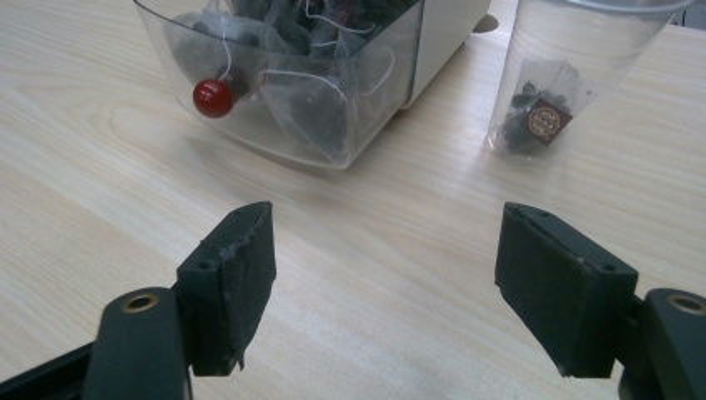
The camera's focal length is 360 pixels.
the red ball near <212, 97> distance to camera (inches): 6
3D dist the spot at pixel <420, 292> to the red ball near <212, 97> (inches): 5
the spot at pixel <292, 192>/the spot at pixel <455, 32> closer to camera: spot at pixel <292, 192>
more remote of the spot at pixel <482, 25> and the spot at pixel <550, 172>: spot at pixel <482, 25>
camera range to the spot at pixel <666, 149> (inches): 9
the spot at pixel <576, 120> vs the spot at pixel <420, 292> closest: spot at pixel <420, 292>
